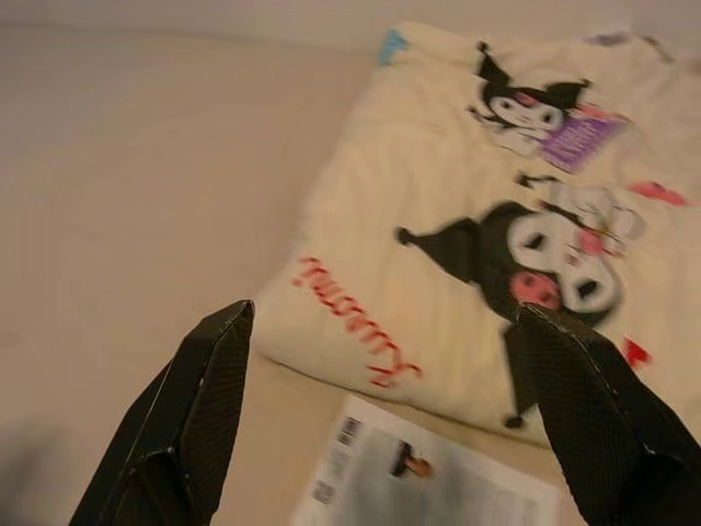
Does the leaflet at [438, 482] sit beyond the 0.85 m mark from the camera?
No.
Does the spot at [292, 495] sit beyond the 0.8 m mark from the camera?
No.
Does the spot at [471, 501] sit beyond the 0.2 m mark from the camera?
Yes.
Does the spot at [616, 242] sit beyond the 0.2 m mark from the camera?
Yes.
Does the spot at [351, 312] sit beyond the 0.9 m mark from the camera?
No.
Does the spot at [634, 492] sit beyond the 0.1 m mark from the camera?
No.
